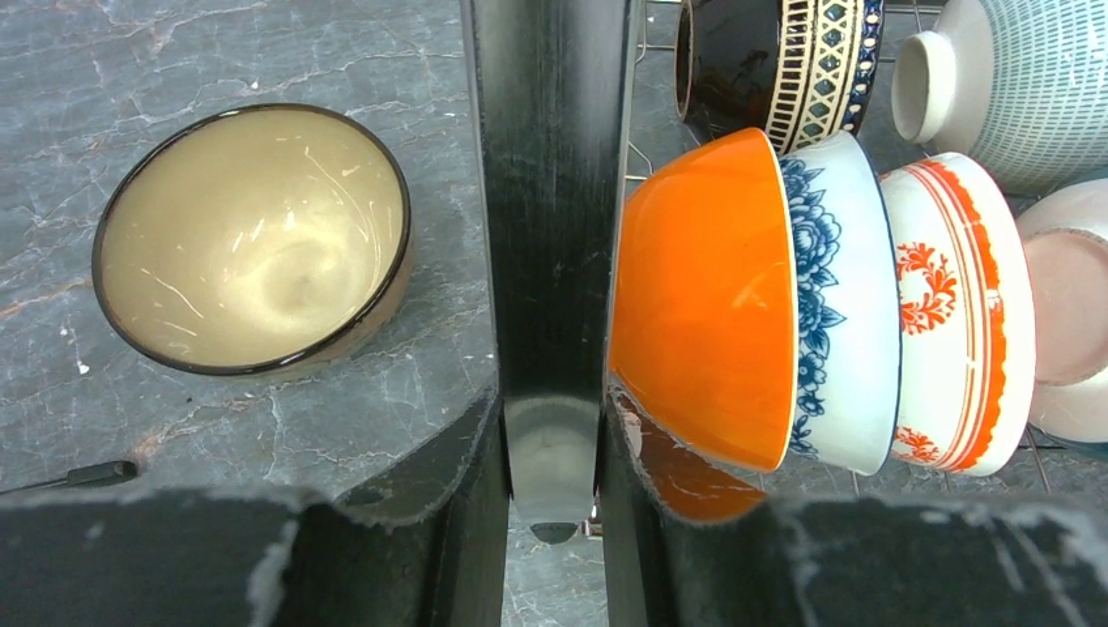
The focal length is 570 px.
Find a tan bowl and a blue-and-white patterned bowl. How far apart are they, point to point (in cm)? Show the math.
Tan bowl: at (251, 247), depth ≈ 28.1 cm
Blue-and-white patterned bowl: at (848, 293), depth ≈ 15.3 cm
Gap across the image ≈ 23.5 cm
Depth gap = 28.1 - 15.3 = 12.8 cm
Straight-line distance = √(gap across the image² + depth gap²) = √(23.5² + 12.8²) = 26.8 cm
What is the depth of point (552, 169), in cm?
8.0
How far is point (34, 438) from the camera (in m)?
0.266
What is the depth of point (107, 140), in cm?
32.7
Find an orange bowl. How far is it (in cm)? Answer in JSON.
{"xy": [702, 358], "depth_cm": 15.8}
